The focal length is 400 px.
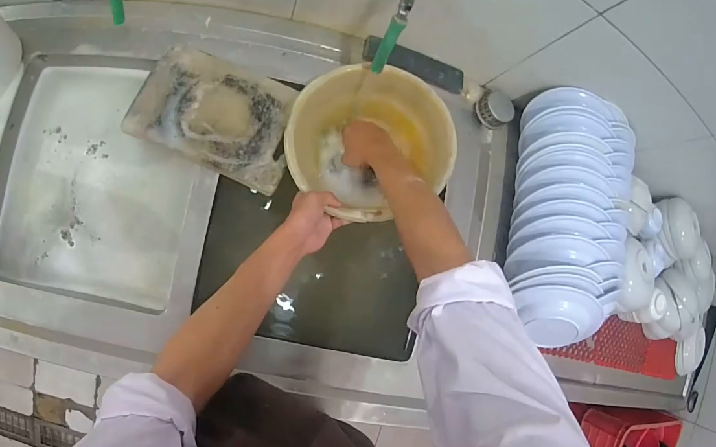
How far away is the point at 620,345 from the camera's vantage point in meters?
0.91

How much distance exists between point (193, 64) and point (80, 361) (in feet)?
1.83

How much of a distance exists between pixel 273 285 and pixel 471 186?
1.551 feet

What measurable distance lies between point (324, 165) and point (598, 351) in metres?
0.82

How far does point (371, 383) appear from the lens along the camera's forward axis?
673 mm

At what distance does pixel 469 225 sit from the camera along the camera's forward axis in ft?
2.54

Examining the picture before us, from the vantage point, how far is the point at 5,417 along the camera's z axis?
1.12 metres

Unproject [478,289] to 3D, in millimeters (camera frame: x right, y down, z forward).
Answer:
(117, 59, 366)

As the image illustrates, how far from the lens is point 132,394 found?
11.44 inches

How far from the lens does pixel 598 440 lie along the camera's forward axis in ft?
3.62

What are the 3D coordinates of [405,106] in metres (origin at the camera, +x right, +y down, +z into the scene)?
(0.086, -0.203, 0.667)

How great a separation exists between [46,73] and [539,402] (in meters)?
0.95

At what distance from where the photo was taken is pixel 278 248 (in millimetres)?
507

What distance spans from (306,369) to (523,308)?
42.5cm

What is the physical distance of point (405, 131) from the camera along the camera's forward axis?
0.72m

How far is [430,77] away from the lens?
716mm

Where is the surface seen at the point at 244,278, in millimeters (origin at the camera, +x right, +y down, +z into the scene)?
(-136, 66, 464)
